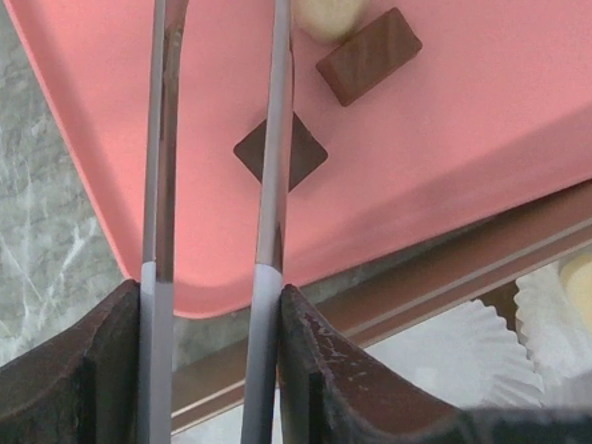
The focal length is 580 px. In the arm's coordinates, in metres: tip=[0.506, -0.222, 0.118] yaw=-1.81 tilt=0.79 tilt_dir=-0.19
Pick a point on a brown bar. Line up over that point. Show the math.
Brown bar: at (370, 55)
Spot straight below the gripper: (234, 243)
Error right in the image ≈ 0.051 m
Error up in the image ≈ 0.074 m
Image right, in the arm's axes = (cos(yaw), sin(yaw)) = (cos(-1.81), sin(-1.81)) = (-0.237, -0.972)
Image up, in the arm's axes = (-sin(yaw), cos(yaw)) = (0.972, -0.237)
Move = error right * image right + error up * image up = 0.051 * (-0.237, -0.972) + 0.074 * (0.972, -0.237) = (0.060, -0.067) m
Goal = tip + move = (0.506, -0.222) + (0.060, -0.067) = (0.566, -0.289) m
Length of the move = sqrt(0.060^2 + (-0.067)^2) = 0.090 m
Lined up already (within 0.02 m)? 0.090 >= 0.02, so no
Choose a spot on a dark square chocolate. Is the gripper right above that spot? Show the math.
Dark square chocolate: at (311, 151)
Spot straight below the gripper: (234, 243)
Error right in the image ≈ 0.030 m
Error up in the image ≈ 0.038 m
Image right, in the arm's axes = (cos(yaw), sin(yaw)) = (cos(-1.81), sin(-1.81)) = (-0.237, -0.972)
Image up, in the arm's axes = (-sin(yaw), cos(yaw)) = (0.972, -0.237)
Move = error right * image right + error up * image up = 0.030 * (-0.237, -0.972) + 0.038 * (0.972, -0.237) = (0.030, -0.038) m
Goal = tip + move = (0.506, -0.222) + (0.030, -0.038) = (0.536, -0.260) m
Length of the move = sqrt(0.030^2 + (-0.038)^2) = 0.048 m
Lined up (within 0.02 m)? 0.048 >= 0.02, so no
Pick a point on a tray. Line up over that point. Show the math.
Tray: at (540, 48)
Spot straight below the gripper: (234, 243)
Error right in the image ≈ 0.119 m
Error up in the image ≈ 0.078 m
Image right, in the arm's axes = (cos(yaw), sin(yaw)) = (cos(-1.81), sin(-1.81)) = (-0.237, -0.972)
Image up, in the arm's axes = (-sin(yaw), cos(yaw)) = (0.972, -0.237)
Move = error right * image right + error up * image up = 0.119 * (-0.237, -0.972) + 0.078 * (0.972, -0.237) = (0.048, -0.134) m
Goal = tip + move = (0.506, -0.222) + (0.048, -0.134) = (0.554, -0.356) m
Length of the move = sqrt(0.048^2 + (-0.134)^2) = 0.142 m
Lined up already (within 0.02 m)? 0.142 >= 0.02, so no
